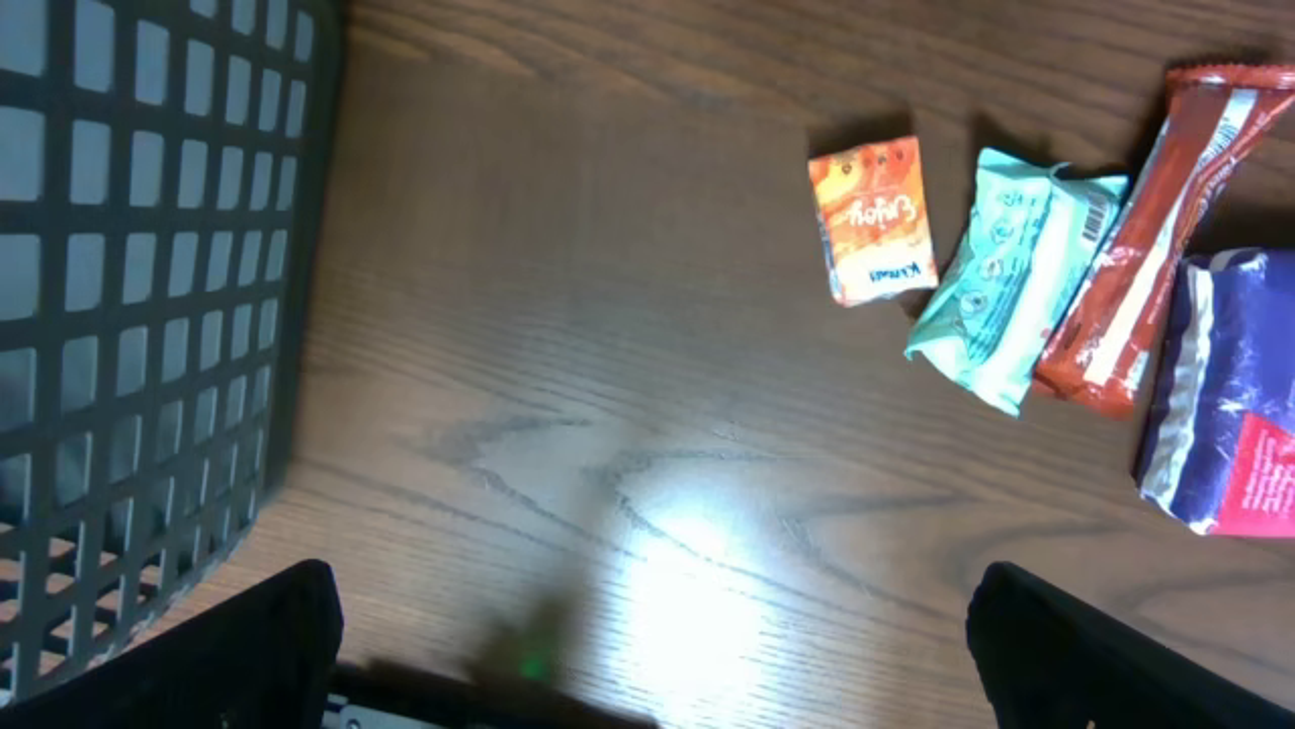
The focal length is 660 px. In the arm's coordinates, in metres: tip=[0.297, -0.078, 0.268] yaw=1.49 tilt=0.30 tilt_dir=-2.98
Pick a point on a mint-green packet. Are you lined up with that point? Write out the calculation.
Mint-green packet: pixel (1041, 221)
Where the gripper would land: (687, 342)
Gap right in the image: about 0.165 m
Gap up in the image: about 0.066 m
Image right, in the arm's axes = (cos(yaw), sin(yaw)) = (cos(1.49), sin(1.49)) = (0.081, 0.997)
Image up, in the arm's axes = (-sin(yaw), cos(yaw)) = (-0.997, 0.081)
Move = gap right * image right + gap up * image up = 0.165 * (0.081, 0.997) + 0.066 * (-0.997, 0.081) = (-0.052, 0.170) m
Target = tip + move = (0.297, -0.078) + (-0.052, 0.170) = (0.245, 0.092) m
Distance to move = sqrt((-0.052)^2 + 0.170^2) = 0.178 m
Lined up (within 0.02 m)? 0.178 >= 0.02, so no
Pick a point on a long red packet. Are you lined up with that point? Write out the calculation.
Long red packet: pixel (1229, 100)
Where the gripper would land: (687, 342)
Gap right in the image: about 0.246 m
Gap up in the image: about 0.121 m
Image right, in the arm's axes = (cos(yaw), sin(yaw)) = (cos(1.49), sin(1.49)) = (0.081, 0.997)
Image up, in the arm's axes = (-sin(yaw), cos(yaw)) = (-0.997, 0.081)
Move = gap right * image right + gap up * image up = 0.246 * (0.081, 0.997) + 0.121 * (-0.997, 0.081) = (-0.101, 0.255) m
Target = tip + move = (0.297, -0.078) + (-0.101, 0.255) = (0.196, 0.177) m
Distance to move = sqrt((-0.101)^2 + 0.255^2) = 0.274 m
Lined up (within 0.02 m)? 0.274 >= 0.02, so no
